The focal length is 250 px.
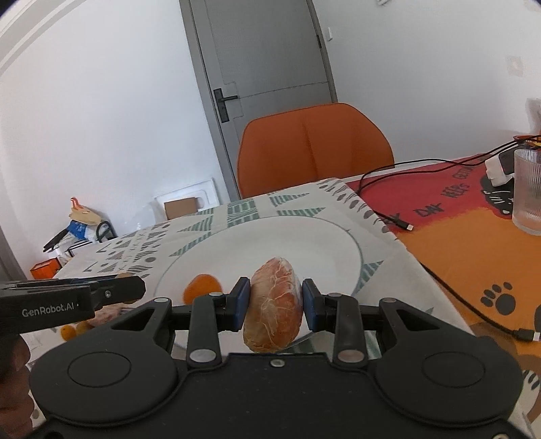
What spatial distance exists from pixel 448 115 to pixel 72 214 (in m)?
2.32

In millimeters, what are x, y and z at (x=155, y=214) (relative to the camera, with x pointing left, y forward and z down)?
(820, 1559, -57)

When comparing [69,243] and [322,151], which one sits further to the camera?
[69,243]

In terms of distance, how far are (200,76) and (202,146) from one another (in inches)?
18.95

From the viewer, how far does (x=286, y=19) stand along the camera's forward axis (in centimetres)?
128.6

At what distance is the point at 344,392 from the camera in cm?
4.4

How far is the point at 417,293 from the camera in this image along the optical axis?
0.19m

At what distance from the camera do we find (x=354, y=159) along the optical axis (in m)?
0.73

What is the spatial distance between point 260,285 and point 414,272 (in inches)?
6.35

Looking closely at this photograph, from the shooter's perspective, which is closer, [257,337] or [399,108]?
[257,337]

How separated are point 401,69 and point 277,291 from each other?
3.472 feet

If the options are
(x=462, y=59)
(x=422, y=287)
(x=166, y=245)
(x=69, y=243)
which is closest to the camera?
(x=422, y=287)

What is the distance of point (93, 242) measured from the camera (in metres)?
1.47

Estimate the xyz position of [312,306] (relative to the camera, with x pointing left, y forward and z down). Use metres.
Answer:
(-0.014, 0.100, 0.034)

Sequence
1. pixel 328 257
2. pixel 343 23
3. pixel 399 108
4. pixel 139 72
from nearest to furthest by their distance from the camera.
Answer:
pixel 328 257 < pixel 399 108 < pixel 343 23 < pixel 139 72

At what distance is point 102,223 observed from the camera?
156.5 centimetres

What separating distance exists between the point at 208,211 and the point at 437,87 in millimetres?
818

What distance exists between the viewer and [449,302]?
164 millimetres

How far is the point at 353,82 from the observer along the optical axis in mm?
1247

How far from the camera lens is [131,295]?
5.65 inches

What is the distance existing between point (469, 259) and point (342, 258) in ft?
0.50

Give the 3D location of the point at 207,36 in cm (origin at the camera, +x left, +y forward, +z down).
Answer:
(46.1, 127.2, -122.4)

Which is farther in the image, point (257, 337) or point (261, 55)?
point (261, 55)
